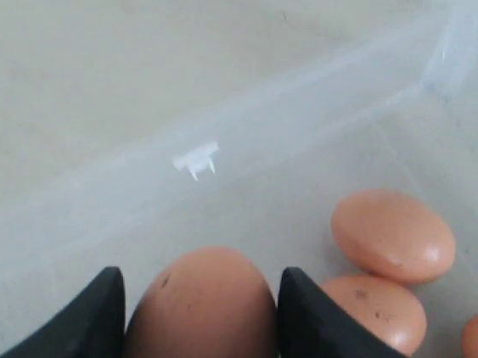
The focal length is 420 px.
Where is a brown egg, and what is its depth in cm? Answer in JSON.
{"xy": [201, 347], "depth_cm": 9.2}
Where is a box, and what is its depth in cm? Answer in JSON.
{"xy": [249, 176], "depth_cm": 28.1}
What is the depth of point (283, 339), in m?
0.111
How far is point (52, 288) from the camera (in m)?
0.271
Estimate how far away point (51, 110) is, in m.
0.335
